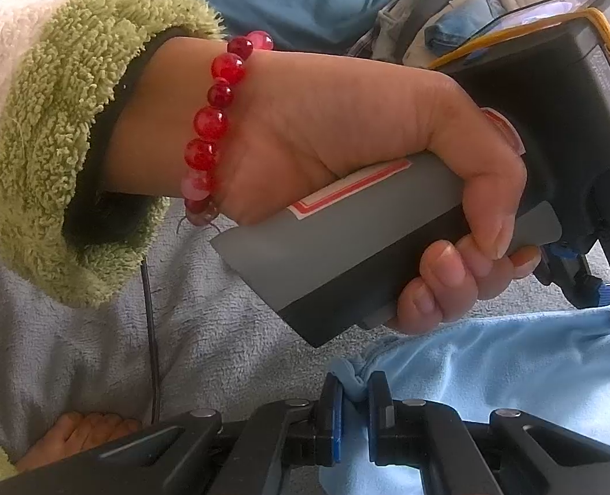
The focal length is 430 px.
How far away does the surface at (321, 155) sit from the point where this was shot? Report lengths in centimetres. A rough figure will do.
Around 13 cm.
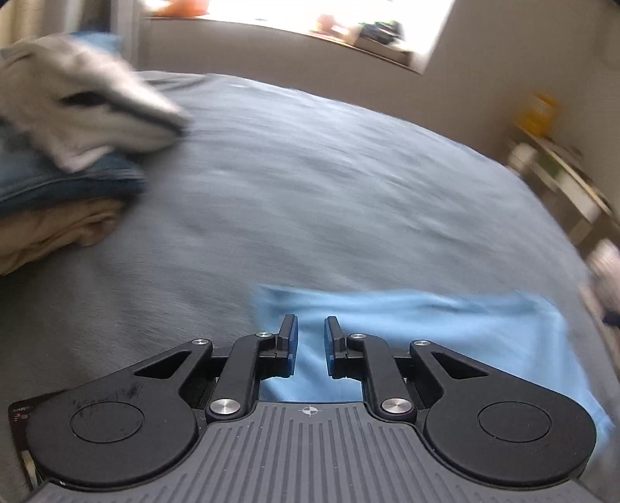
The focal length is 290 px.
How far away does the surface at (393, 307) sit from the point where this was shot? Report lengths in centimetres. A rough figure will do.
Around 26 cm.
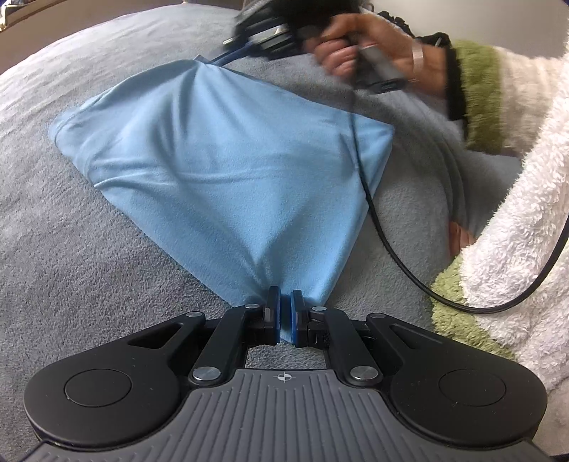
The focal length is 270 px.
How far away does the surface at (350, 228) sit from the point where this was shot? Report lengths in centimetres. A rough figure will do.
Around 21 cm.
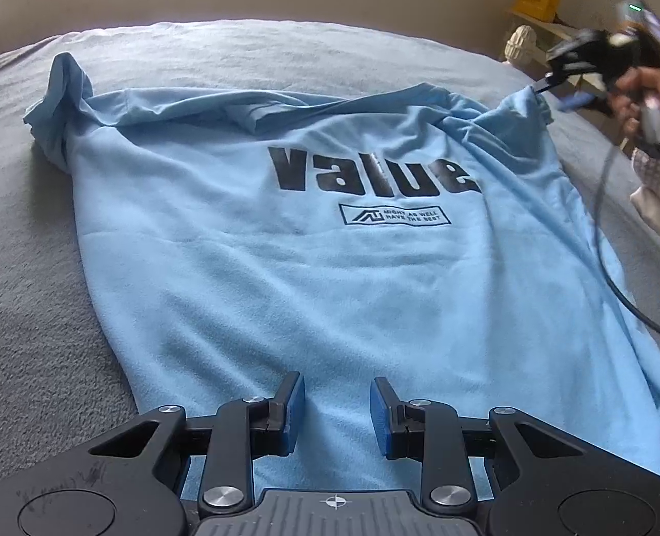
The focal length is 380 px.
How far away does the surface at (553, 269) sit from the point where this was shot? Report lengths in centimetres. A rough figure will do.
Around 25 cm.
